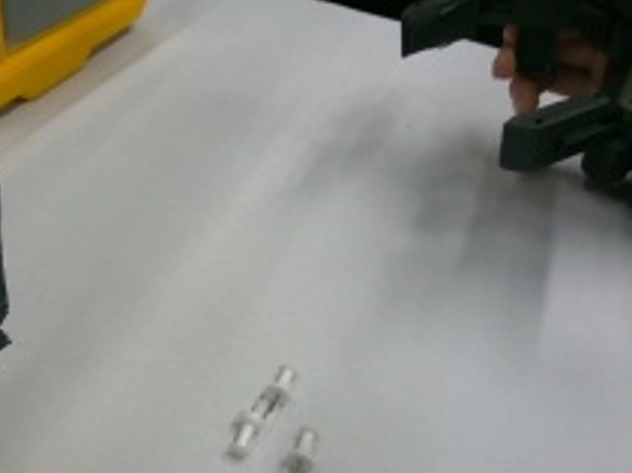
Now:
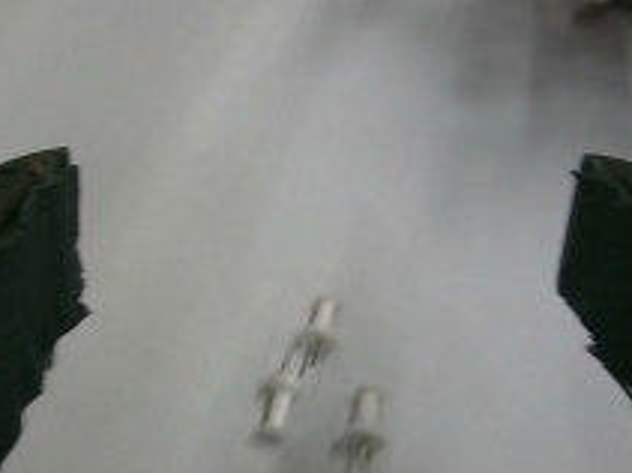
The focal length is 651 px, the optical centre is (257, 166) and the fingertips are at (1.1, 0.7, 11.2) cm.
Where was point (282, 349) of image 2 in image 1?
[253, 399]
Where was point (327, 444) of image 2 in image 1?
[276, 462]
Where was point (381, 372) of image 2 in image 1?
[322, 421]
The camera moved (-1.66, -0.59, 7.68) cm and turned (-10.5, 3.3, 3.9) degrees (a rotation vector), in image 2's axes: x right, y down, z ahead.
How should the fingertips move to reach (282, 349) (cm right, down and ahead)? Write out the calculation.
Match in image 1: (253, 399)
Lens distortion: small
Corrected for the turn = (253, 399) rotated by (10.5, -3.3, -3.9) degrees = (228, 273)
Disparity in y = 273 - 349 = -76 px
Pixels from centre = 273 - 166 = 107 px
Depth = (focal length * move down - pixels from centre * move ahead) / disparity = (651 * (-0.59) - 107 * 7.68) / (-76) = (-384.09 - 821.76) / (-76) = -1205.85 / (-76) = 15.9 cm
Right of the camera = (x - centre x) * depth / focal length = (282 - 257) * 15.9 / 651 = 0.6 cm
Down from the camera = (y - centre y) * depth / focal length = (349 - 166) * 15.9 / 651 = 4.5 cm
Offset = (right, down, depth) - fingertips = (0.6, 4.5, 15.9) - (1.1, 0.7, 11.2) = (-0.5, 3.8, 4.7) cm
Would the fingertips close on that exact spot? no
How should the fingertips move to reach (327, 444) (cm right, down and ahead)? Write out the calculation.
Match in image 1: (276, 462)
Lens distortion: small
Corrected for the turn = (276, 462) rotated by (10.5, -3.3, -3.9) degrees = (253, 327)
Disparity in y = 327 - 444 = -117 px
Pixels from centre = 327 - 166 = 161 px
Depth = (focal length * move down - pixels from centre * move ahead) / disparity = (651 * (-0.59) - 161 * 7.68) / (-117) = (-384.09 - 1236.48) / (-117) = -1620.57 / (-117) = 13.9 cm
Right of the camera = (x - centre x) * depth / focal length = (327 - 257) * 13.9 / 651 = 1.5 cm
Down from the camera = (y - centre y) * depth / focal length = (444 - 166) * 13.9 / 651 = 5.9 cm
Offset = (right, down, depth) - fingertips = (1.5, 5.9, 13.9) - (1.1, 0.7, 11.2) = (0.4, 5.2, 2.7) cm
Would the fingertips close on that exact spot? no
